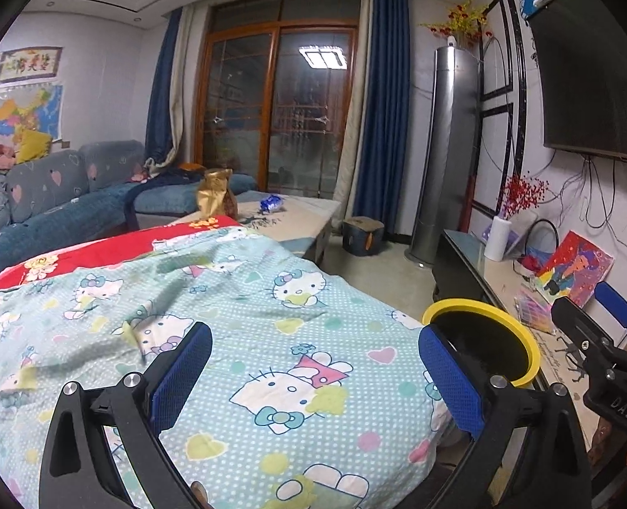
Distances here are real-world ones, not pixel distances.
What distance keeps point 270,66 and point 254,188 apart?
1313mm

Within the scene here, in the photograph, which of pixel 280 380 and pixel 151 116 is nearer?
pixel 280 380

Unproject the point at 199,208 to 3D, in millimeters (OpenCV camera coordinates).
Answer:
(-517, -210, 1073)

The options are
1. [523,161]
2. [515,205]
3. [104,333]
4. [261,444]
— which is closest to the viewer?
[261,444]

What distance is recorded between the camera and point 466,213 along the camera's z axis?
5.871ft

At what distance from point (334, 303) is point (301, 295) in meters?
0.053

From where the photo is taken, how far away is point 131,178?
2.207m

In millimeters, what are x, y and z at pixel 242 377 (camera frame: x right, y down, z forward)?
(-73, 126, 234)

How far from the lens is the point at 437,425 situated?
0.200 meters

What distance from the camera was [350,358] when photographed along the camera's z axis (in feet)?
0.884

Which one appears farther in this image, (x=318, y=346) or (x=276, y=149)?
(x=276, y=149)

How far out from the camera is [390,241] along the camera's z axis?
2311mm

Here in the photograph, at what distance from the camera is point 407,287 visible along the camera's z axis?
1592 mm

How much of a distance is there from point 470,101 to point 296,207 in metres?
1.580

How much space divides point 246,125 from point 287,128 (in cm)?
45.5

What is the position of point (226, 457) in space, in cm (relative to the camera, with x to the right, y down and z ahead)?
(-7.1, 16.3, 14.9)

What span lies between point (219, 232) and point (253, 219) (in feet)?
2.208

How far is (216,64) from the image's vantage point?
212.5 centimetres

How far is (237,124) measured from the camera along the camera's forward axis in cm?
240.3

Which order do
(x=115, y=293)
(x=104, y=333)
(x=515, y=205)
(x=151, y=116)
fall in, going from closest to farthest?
(x=104, y=333) → (x=115, y=293) → (x=515, y=205) → (x=151, y=116)

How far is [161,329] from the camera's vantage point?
11.01 inches

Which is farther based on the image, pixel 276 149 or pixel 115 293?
pixel 276 149

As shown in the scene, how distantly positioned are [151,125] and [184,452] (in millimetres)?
2966
